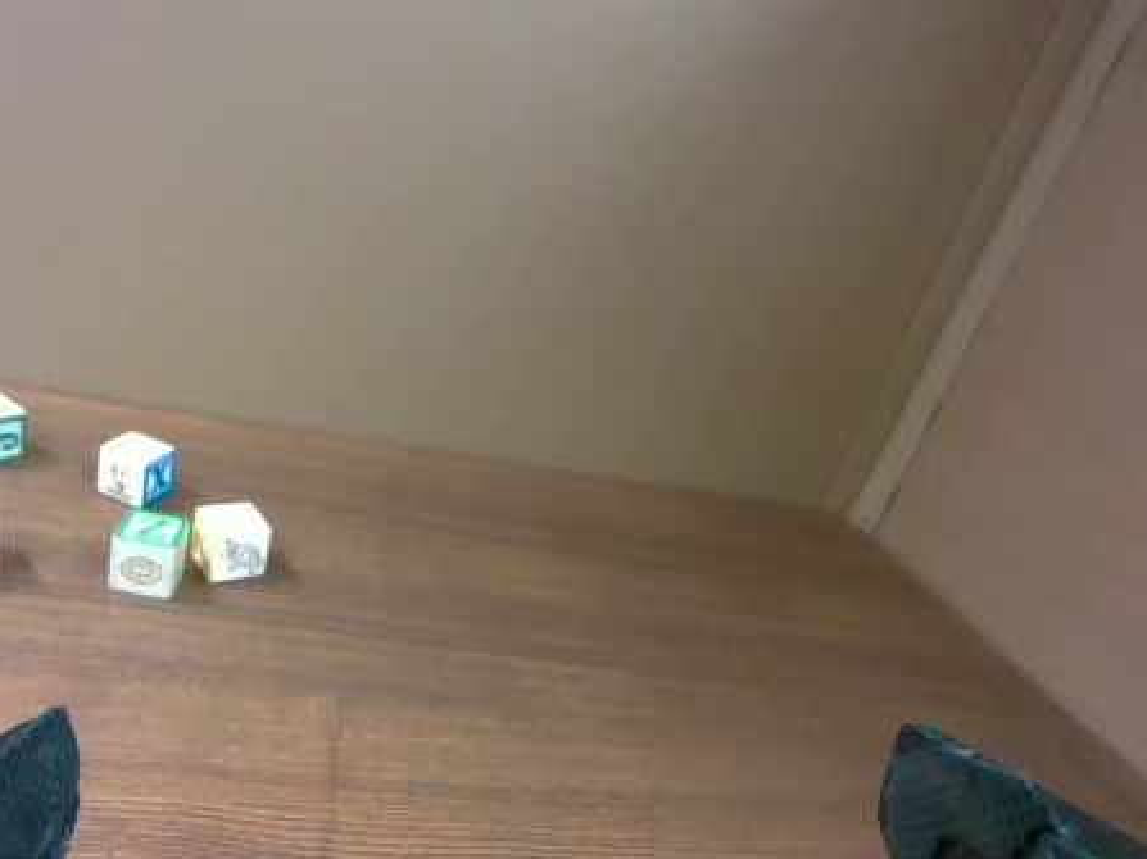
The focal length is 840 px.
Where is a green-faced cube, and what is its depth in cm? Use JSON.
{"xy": [150, 537], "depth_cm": 40.1}
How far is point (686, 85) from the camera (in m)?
0.575
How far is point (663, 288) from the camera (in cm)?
63.6
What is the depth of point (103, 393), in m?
0.594
